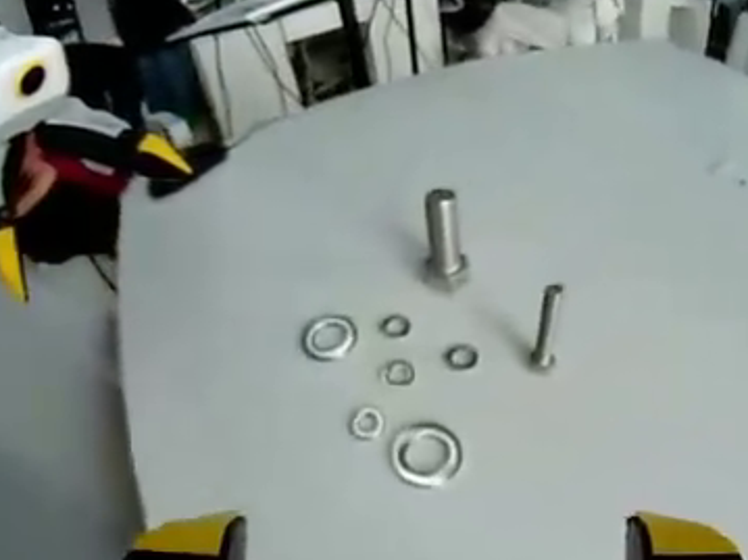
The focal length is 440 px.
### Which is the more faraway one, the small bolt at [544, 325] or the large bolt at [444, 238]? Format: JSON
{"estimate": "large bolt"}

### Would a 6.2 cm slot accommodate the washers at [424, 450] widthwise? Format: JSON
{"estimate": true}

### What is the true 3D distance from the small bolt at [544, 325] to the large bolt at [444, 238] in centimetres? Format: JSON
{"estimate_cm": 8.4}

### Quick one: depth of the washers at [424, 450] in centimetres? Format: JSON
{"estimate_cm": 21.7}

